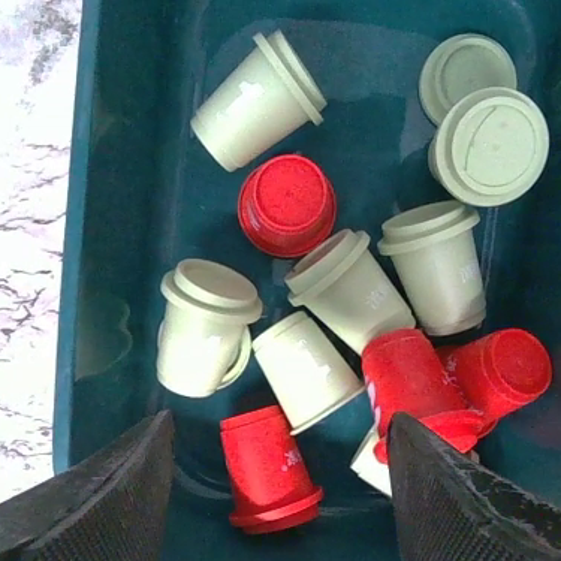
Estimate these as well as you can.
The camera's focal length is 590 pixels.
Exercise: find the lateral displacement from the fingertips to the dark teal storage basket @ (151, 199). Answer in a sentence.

The sideways correction needed to align the end effector with the dark teal storage basket is 0.046 m to the left.

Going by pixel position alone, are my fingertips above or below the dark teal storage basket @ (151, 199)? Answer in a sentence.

In the picture, the fingertips are below the dark teal storage basket @ (151, 199).

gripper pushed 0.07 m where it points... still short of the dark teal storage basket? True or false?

true

